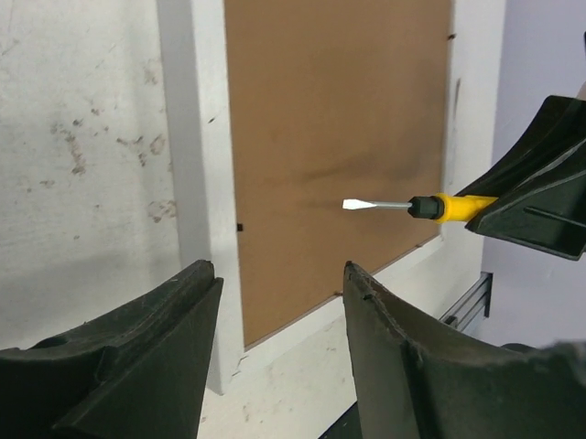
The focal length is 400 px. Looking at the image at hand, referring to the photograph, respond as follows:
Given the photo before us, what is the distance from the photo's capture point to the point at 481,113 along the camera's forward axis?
59.3 centimetres

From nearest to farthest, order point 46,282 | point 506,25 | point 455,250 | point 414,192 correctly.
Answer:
1. point 46,282
2. point 414,192
3. point 455,250
4. point 506,25

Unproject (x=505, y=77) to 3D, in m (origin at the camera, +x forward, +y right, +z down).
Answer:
(0.691, 0.372, -0.249)

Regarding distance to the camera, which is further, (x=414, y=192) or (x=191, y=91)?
(x=414, y=192)

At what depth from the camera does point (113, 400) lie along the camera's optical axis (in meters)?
0.065

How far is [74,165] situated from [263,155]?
3.71 inches

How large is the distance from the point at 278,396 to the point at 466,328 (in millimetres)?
502

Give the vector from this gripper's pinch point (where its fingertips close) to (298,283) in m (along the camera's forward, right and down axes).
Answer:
(0.112, 0.009, 0.023)

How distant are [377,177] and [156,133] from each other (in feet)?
0.631

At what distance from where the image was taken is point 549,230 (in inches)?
10.25

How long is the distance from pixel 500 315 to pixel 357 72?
0.675m

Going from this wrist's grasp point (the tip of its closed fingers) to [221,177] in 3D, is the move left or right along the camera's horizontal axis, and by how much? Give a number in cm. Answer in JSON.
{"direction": "left", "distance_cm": 2.9}

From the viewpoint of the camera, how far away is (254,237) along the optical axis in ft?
0.730

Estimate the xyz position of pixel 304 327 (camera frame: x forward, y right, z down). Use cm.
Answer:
(26.3, 0.8, 7.2)

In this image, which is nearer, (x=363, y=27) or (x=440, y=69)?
(x=363, y=27)

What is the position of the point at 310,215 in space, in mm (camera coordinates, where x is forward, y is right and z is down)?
(261, 12, -3)

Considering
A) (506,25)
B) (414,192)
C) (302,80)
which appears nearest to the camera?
(302,80)

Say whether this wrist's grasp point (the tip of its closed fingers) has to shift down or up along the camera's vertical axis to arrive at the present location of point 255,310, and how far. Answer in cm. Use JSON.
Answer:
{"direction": "down", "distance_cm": 3.4}

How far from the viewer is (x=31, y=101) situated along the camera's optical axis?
148mm

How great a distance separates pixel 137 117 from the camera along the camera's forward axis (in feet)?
0.596

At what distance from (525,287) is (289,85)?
0.698m

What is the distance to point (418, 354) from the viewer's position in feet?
0.214

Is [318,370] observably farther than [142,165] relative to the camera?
Yes

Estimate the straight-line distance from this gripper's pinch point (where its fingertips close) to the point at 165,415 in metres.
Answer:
0.069

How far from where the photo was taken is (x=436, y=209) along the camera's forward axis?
0.239m

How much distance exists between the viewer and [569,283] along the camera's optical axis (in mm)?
686

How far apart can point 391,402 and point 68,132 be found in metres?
0.156
